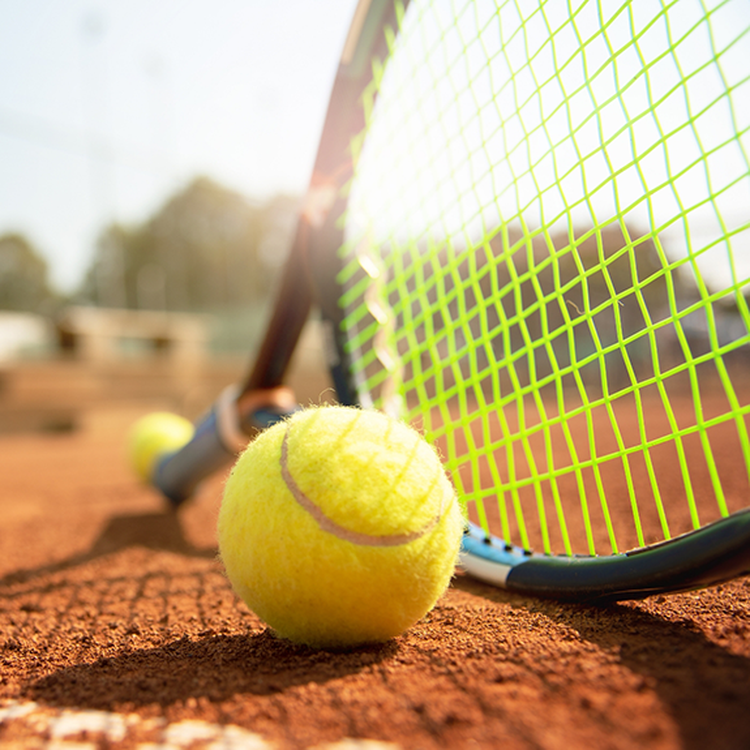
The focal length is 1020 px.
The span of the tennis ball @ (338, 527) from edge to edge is 66 mm.
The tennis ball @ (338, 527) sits 272 mm from the camera.
